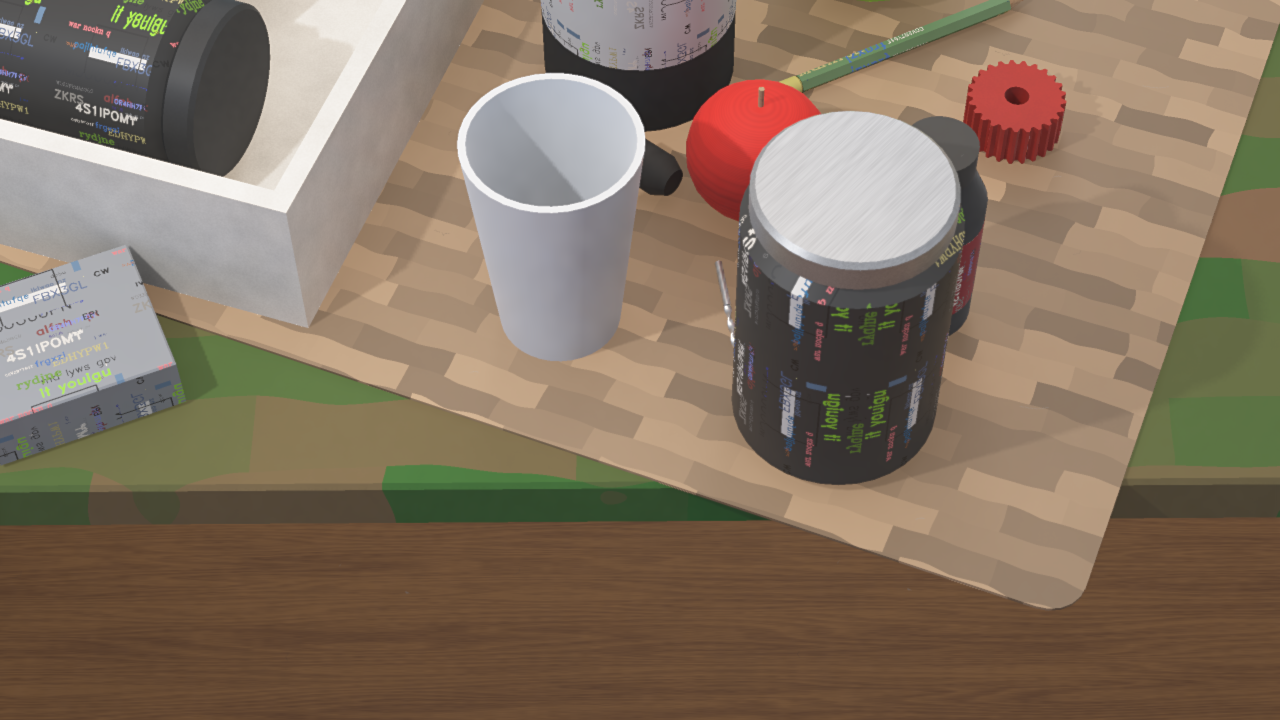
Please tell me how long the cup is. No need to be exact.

12 cm

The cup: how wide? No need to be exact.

7 cm

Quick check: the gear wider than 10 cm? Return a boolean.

false

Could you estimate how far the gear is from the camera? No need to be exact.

105 cm

